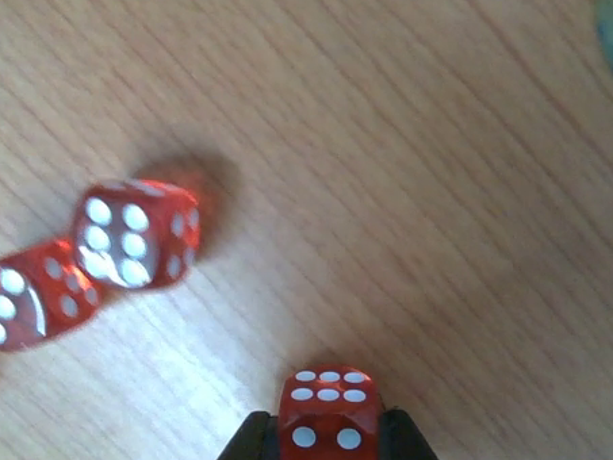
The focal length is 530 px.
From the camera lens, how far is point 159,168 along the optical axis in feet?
0.310

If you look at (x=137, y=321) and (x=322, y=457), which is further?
(x=137, y=321)

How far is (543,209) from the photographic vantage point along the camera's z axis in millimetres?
86

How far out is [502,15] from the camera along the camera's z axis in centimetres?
8.2

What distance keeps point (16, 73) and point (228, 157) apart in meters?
0.041

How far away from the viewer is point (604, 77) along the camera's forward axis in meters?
0.081

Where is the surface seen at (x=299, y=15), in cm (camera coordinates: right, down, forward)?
(-0.1, -3.4, 8.7)

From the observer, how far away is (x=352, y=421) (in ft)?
0.255

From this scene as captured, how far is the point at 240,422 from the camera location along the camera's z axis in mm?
101

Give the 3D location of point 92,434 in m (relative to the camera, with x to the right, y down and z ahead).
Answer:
(-0.043, 0.042, 0.106)

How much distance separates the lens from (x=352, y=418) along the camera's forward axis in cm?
7.8

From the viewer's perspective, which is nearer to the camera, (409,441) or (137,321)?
(409,441)

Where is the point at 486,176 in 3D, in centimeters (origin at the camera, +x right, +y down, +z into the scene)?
(2.9, -0.9, 8.6)

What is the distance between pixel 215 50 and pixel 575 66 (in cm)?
5.7

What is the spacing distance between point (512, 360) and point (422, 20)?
0.059 m

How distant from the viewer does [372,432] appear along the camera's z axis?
0.079 meters

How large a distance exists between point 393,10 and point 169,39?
0.037 metres

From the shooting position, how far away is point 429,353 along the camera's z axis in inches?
3.64

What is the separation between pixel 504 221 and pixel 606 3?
3.5cm

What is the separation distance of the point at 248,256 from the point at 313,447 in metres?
0.034
